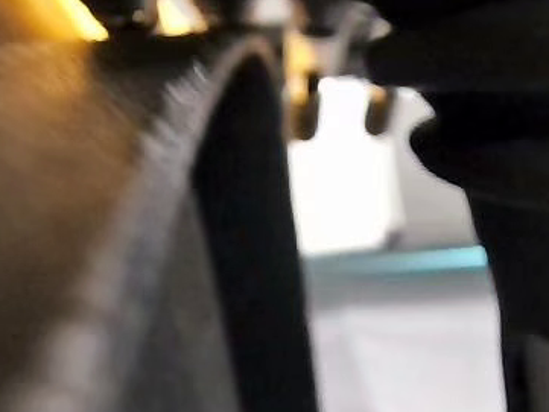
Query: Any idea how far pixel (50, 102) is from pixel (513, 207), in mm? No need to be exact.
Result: 68
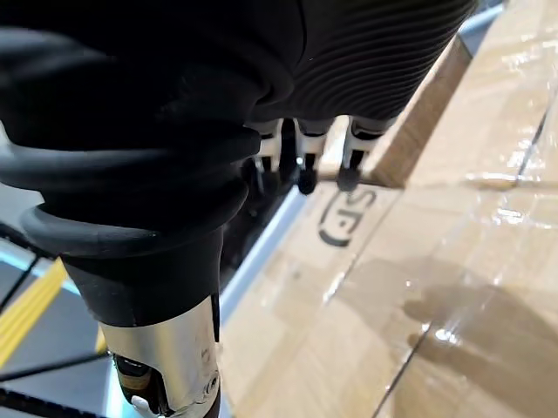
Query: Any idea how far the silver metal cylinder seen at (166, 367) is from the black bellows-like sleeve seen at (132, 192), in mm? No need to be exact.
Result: 54
